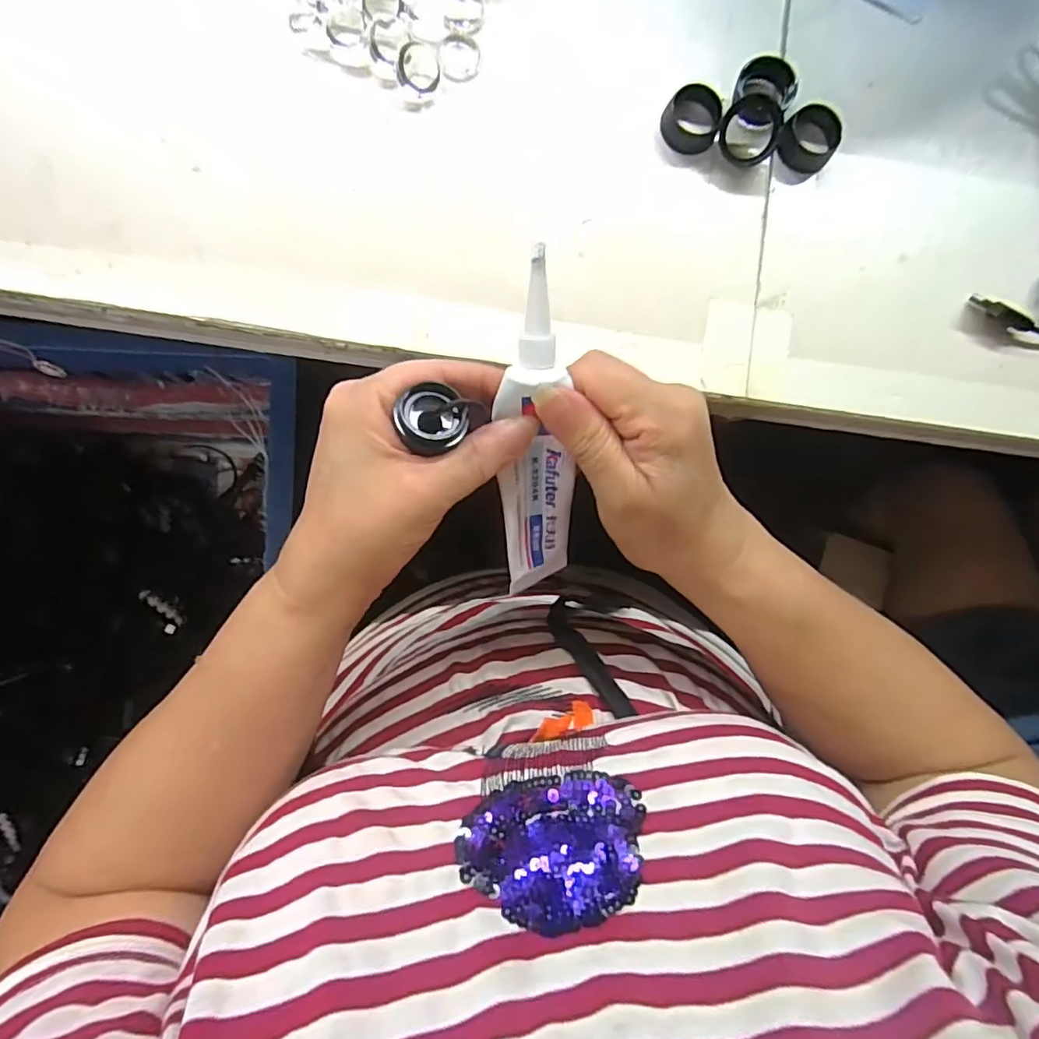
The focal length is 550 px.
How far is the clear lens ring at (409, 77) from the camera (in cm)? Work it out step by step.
Edges: (419, 42), (419, 96)
Physical size ≈ 2.6 cm
Size in the image = 96 - 42 = 54 px
Depth = focal length × physical size / size in the image = 550 × 2.6 / 54 = 26.5 cm
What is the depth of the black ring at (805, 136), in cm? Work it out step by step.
Edges: (830, 108), (787, 169)
Physical size ≈ 3.7 cm
Size in the image = √((830 - 787)² + (169 - 108)²) = 75 px
Depth = focal length × physical size / size in the image = 550 × 3.7 / 75 = 27.1 cm
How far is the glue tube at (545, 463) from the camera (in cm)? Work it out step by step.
Edges: (534, 247), (556, 573)
Physical size ≈ 14.0 cm
Size in the image = √((556 - 534)² + (573 - 247)²) = 327 px
Depth = focal length × physical size / size in the image = 550 × 14.0 / 327 = 23.5 cm
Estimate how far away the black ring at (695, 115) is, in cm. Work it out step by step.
Edges: (691, 83), (690, 156)
Physical size ≈ 3.6 cm
Size in the image = √((691 - 690)² + (156 - 83)²) = 73 px
Depth = focal length × physical size / size in the image = 550 × 3.6 / 73 = 27.1 cm
